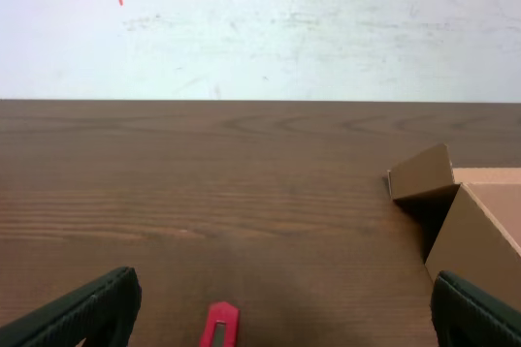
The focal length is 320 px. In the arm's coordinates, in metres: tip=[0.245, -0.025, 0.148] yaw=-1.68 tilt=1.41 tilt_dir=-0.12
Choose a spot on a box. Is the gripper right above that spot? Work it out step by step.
Box: pixel (514, 211)
Spot straight below the gripper: below the picture
Error right in the picture ≈ 0.200 m
Error up in the picture ≈ 0.141 m
Picture right, in the arm's axes = (cos(yaw), sin(yaw)) = (cos(-1.68), sin(-1.68)) = (-0.109, -0.994)
Picture up, in the arm's axes = (-sin(yaw), cos(yaw)) = (0.994, -0.109)
Move = error right × picture right + error up × picture up = 0.200 × (-0.109, -0.994) + 0.141 × (0.994, -0.109) = (0.118, -0.214) m
Target = tip + move = (0.245, -0.025) + (0.118, -0.214) = (0.363, -0.239) m
Length of the move = √(0.118² + (-0.214)²) = 0.244 m
Lined up (within 0.02 m)? 0.244 ≥ 0.02, so no
